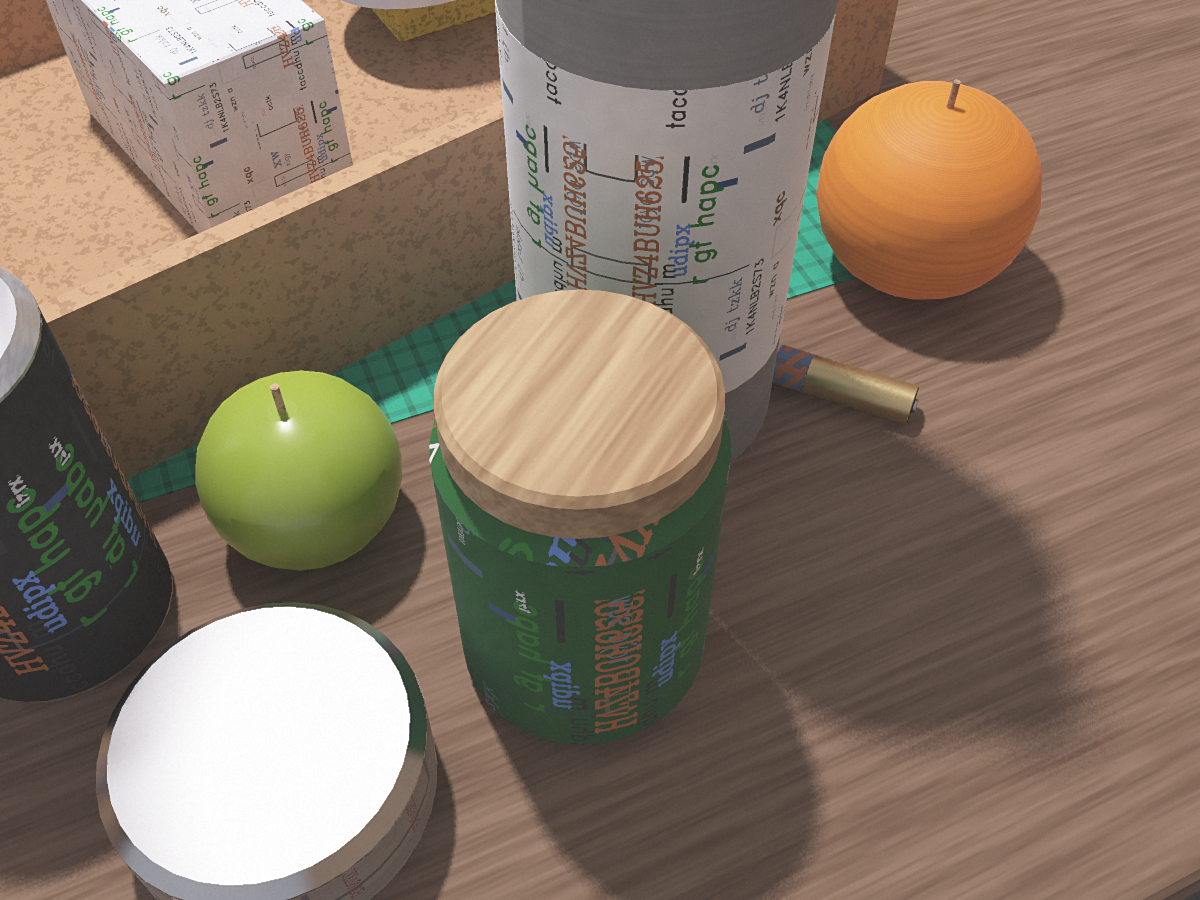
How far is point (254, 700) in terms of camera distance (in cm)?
31.5

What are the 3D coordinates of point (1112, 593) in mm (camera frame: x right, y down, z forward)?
(162, 45, 378)

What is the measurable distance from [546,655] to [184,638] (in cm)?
10.4

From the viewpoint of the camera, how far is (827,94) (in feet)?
1.704

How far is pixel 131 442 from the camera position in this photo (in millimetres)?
395

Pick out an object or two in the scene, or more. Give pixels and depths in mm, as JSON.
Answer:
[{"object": "can", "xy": [269, 760], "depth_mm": 305}, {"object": "box", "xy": [211, 96], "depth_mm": 420}]

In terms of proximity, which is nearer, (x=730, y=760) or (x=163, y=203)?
(x=730, y=760)

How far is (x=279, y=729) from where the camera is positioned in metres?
0.310

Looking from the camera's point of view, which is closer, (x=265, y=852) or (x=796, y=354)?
(x=265, y=852)

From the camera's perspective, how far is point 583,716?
0.325 metres

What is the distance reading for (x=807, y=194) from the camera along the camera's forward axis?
49.8cm

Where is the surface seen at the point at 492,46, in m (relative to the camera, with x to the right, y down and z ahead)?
(-0.050, -0.189, 0.560)

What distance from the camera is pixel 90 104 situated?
0.516 m

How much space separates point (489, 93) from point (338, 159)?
0.094 meters

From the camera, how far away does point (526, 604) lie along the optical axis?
0.932 ft

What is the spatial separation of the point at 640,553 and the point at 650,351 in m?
0.048

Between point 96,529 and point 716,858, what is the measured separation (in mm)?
189

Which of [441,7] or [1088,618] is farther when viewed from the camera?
[441,7]
